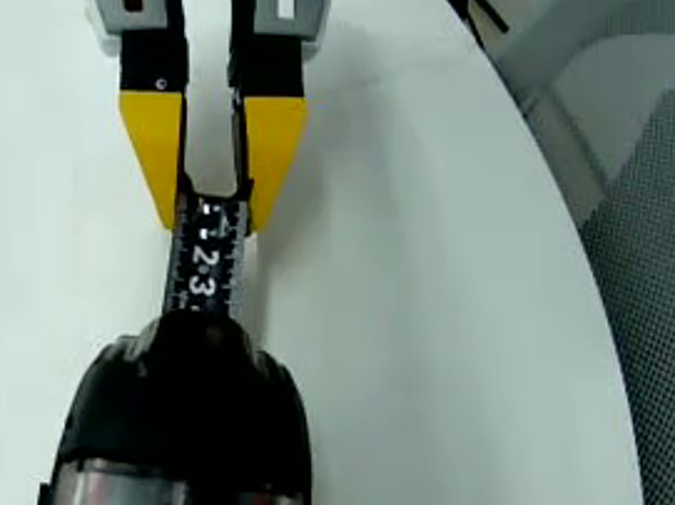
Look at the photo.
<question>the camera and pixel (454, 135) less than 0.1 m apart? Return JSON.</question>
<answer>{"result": false}</answer>
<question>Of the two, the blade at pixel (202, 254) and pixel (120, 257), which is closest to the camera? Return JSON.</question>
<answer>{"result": "blade at pixel (202, 254)"}</answer>
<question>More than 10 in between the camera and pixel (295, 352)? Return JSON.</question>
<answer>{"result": false}</answer>
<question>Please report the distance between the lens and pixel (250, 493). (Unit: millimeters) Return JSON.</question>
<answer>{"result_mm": 76}</answer>
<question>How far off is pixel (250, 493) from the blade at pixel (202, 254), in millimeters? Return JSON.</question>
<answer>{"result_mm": 96}</answer>
